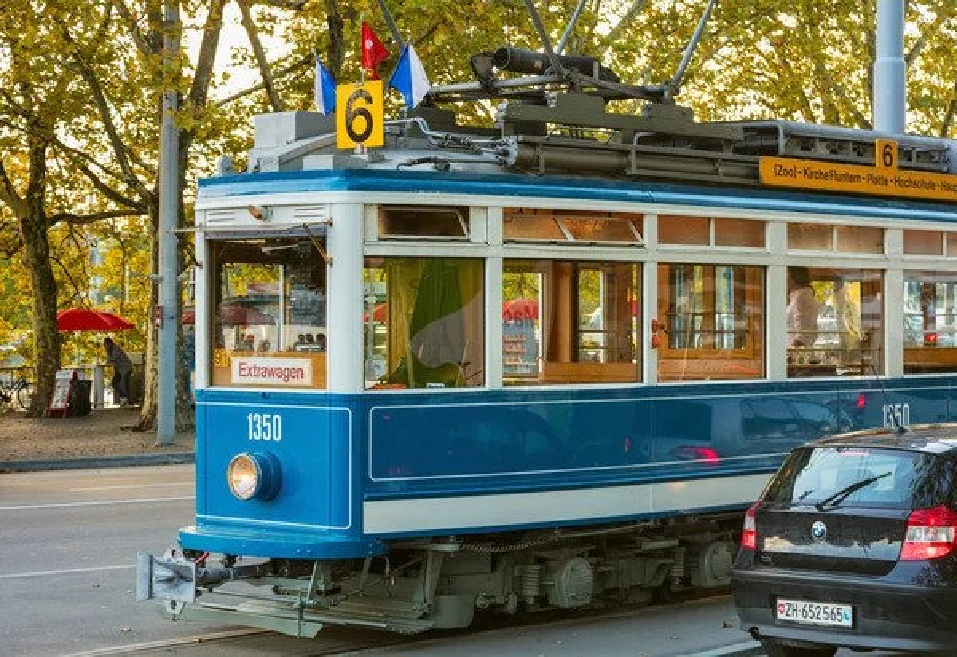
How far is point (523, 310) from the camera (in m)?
11.125
